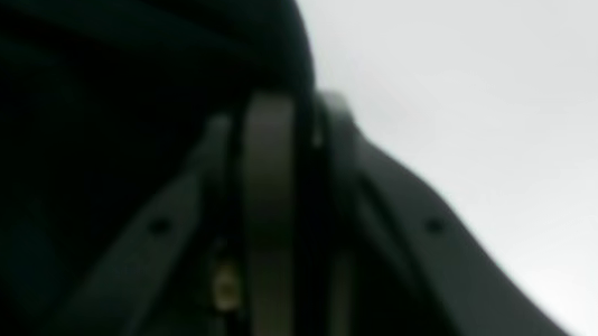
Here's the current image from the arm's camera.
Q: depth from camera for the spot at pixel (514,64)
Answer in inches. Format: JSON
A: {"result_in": 7.5}
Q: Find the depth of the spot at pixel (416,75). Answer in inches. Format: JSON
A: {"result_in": 7.4}
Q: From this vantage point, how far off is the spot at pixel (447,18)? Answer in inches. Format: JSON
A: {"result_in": 7.3}
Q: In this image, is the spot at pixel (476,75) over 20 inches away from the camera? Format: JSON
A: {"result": false}
